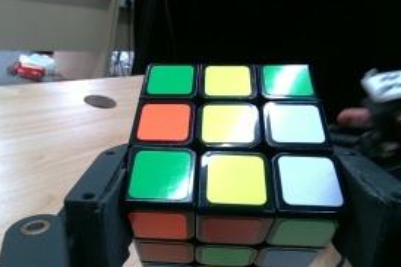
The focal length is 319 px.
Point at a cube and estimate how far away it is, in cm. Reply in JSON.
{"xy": [234, 123], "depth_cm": 9.8}
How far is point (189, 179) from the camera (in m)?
0.087
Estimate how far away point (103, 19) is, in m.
1.754
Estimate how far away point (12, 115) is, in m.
0.386
